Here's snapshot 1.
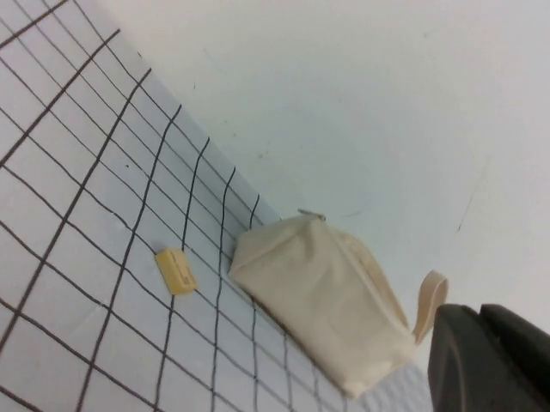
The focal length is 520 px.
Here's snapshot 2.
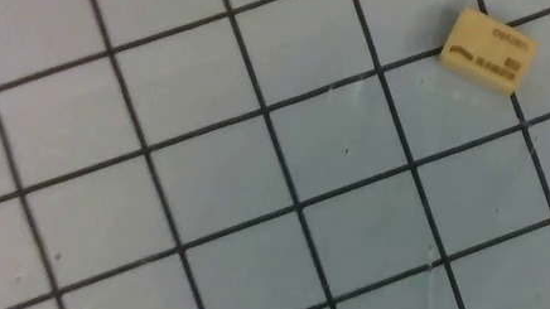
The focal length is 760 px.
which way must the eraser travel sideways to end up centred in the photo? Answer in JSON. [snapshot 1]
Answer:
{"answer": "right"}
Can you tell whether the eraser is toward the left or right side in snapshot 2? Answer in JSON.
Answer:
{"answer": "right"}
